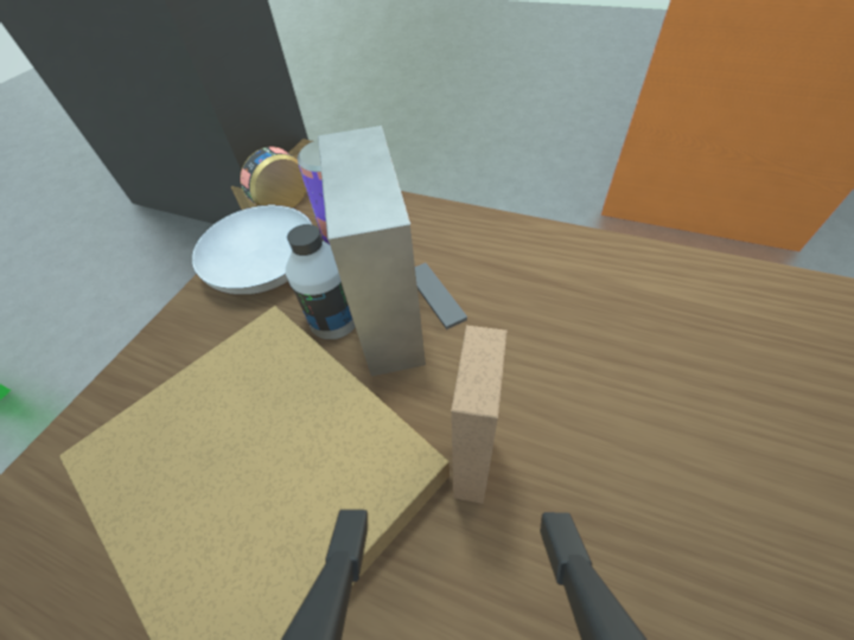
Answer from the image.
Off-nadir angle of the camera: 38 degrees
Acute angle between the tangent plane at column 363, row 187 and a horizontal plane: 0 degrees
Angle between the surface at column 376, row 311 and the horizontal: 90 degrees
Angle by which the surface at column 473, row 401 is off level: 0 degrees
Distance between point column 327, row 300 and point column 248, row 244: 0.22m
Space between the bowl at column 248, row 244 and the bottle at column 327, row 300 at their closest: 0.04m
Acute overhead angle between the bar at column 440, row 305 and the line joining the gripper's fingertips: 61 degrees
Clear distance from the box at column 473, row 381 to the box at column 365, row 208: 0.08m
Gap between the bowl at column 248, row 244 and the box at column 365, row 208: 0.05m
